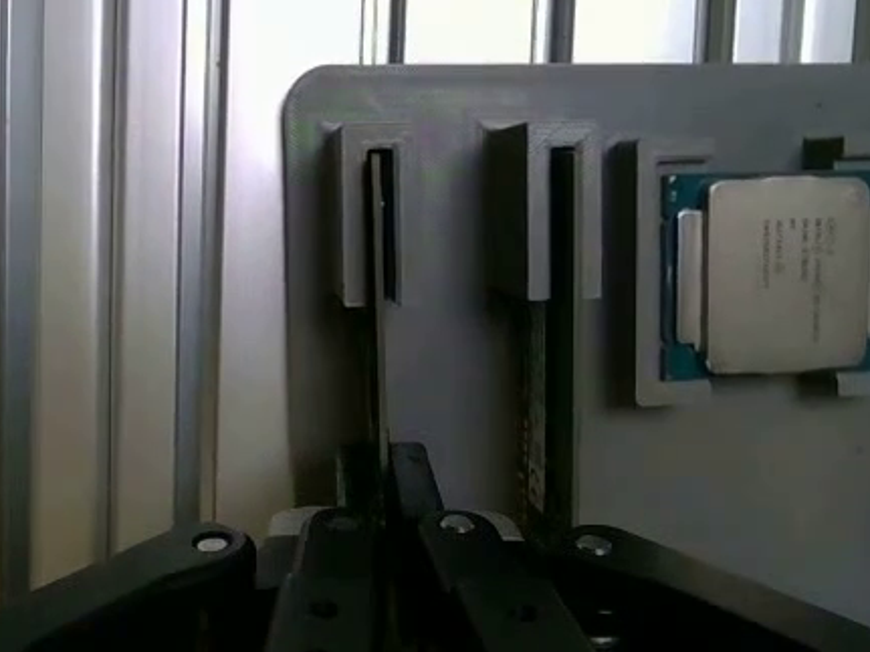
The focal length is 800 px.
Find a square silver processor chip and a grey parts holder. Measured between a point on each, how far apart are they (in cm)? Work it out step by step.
Square silver processor chip: at (790, 251), depth ≈ 17.0 cm
Grey parts holder: at (826, 493), depth ≈ 19.0 cm
Gap in the image plane ≈ 6.2 cm
Depth gap = 19.0 − 17.0 = 2.0 cm
Distance = √(gap in the image plane² + depth gap²) = √(6.2² + 2.0²) = 6.5 cm
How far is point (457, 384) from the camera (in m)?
0.180
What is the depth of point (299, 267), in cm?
17.8
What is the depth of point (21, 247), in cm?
17.6
